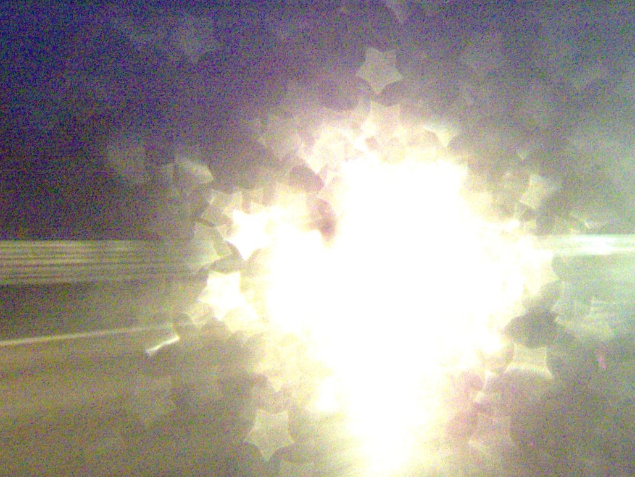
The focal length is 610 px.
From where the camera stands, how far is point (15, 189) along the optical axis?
14.3m

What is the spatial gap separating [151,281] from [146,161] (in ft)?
15.3

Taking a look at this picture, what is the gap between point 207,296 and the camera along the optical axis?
41.5ft

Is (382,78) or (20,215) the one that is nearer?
(382,78)

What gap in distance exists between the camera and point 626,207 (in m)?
30.1

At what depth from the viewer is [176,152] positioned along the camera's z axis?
1719cm

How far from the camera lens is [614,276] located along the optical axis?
16.6m

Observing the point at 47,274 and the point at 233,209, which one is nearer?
the point at 47,274

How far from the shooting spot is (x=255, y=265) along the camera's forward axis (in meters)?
13.7

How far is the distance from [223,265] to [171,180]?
153 inches

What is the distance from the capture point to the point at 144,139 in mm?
17253

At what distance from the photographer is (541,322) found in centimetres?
899

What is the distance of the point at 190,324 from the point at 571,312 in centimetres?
611

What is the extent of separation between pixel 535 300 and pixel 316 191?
1121 centimetres

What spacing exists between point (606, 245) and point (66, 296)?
63.0 feet

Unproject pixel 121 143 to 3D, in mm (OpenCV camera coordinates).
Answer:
(-4767, -2245, 15321)

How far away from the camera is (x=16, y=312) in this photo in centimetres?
1088

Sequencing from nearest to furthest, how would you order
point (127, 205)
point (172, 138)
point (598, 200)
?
point (127, 205), point (172, 138), point (598, 200)

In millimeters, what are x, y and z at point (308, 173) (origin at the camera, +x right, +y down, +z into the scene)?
(-232, -1864, 18240)

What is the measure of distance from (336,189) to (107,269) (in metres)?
10.3

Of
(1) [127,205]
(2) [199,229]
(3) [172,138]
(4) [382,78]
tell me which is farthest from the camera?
(2) [199,229]

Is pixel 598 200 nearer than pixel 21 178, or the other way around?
pixel 21 178

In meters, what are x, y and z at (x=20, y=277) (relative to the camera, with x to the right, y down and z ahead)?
(-5.10, 0.63, 11.02)
